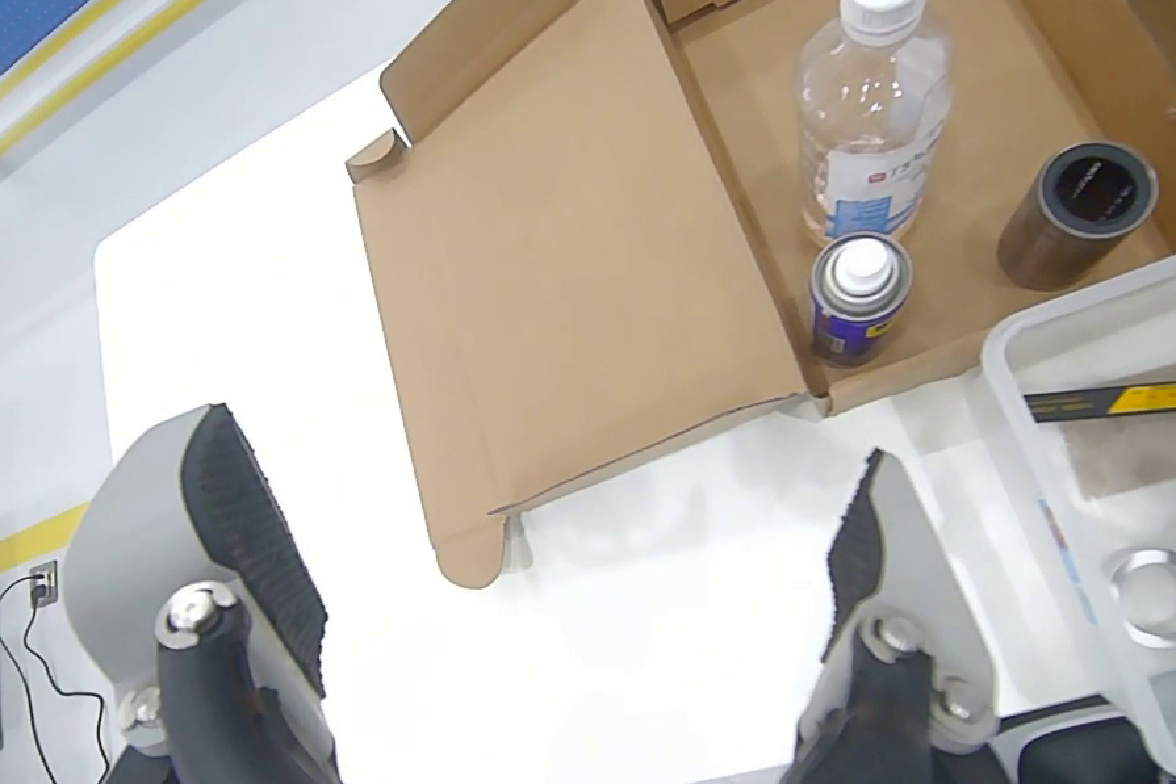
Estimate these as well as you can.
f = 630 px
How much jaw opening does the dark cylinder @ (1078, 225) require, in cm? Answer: 5.0 cm
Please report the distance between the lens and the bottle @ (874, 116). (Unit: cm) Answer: 25.7 cm
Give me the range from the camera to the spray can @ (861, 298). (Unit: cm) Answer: 28.3 cm
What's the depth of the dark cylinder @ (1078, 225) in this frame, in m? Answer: 0.283 m
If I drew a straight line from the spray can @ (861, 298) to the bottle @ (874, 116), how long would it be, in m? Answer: 0.076 m
